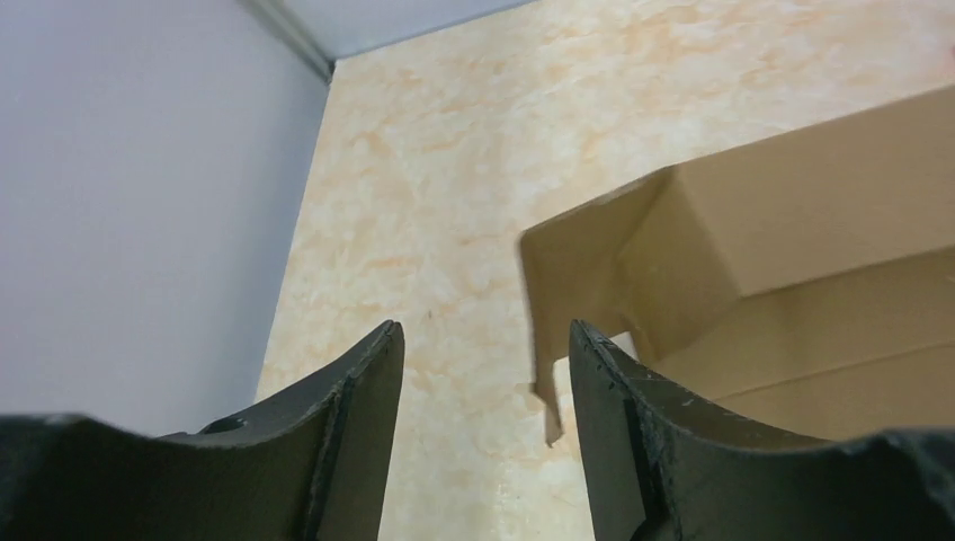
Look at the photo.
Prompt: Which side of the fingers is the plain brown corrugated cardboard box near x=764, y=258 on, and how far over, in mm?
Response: 94 right

